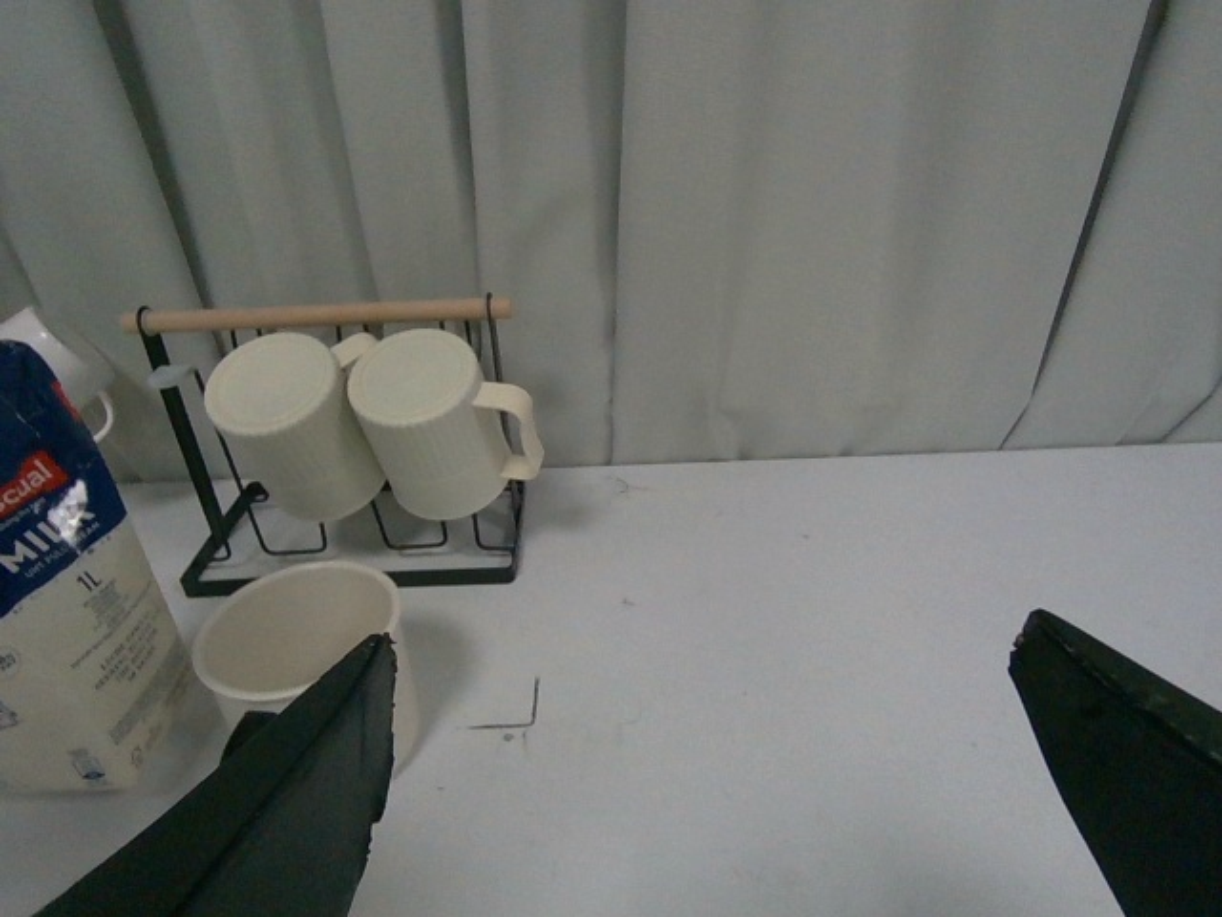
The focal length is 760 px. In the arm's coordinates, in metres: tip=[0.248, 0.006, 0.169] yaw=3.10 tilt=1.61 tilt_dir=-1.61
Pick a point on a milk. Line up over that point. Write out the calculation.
Milk: pixel (67, 612)
Going straight down, the gripper lands: below the image
Offset right in the image: about -0.228 m
Offset up in the image: about 0.159 m
Image right, in the arm's axes = (cos(yaw), sin(yaw)) = (cos(3.10), sin(3.10)) = (-0.999, 0.042)
Image up, in the arm's axes = (-sin(yaw), cos(yaw)) = (-0.042, -0.999)
Move = offset right * image right + offset up * image up = -0.228 * (-0.999, 0.042) + 0.159 * (-0.042, -0.999) = (0.221, -0.168) m
Target = tip + move = (0.248, 0.006) + (0.221, -0.168) = (0.469, -0.162) m
Distance to move = sqrt(0.221^2 + (-0.168)^2) = 0.278 m
Lined up already (within 0.02 m)? 0.278 >= 0.02, so no
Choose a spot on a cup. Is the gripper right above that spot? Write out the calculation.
Cup: pixel (308, 633)
Going straight down, the gripper lands: below the image
Offset right in the image: about -0.178 m
Offset up in the image: about 0.241 m
Image right, in the arm's axes = (cos(yaw), sin(yaw)) = (cos(3.10), sin(3.10)) = (-0.999, 0.042)
Image up, in the arm's axes = (-sin(yaw), cos(yaw)) = (-0.042, -0.999)
Move = offset right * image right + offset up * image up = -0.178 * (-0.999, 0.042) + 0.241 * (-0.042, -0.999) = (0.168, -0.248) m
Target = tip + move = (0.248, 0.006) + (0.168, -0.248) = (0.416, -0.242) m
Distance to move = sqrt(0.168^2 + (-0.248)^2) = 0.300 m
Lined up (within 0.02 m)? 0.300 >= 0.02, so no
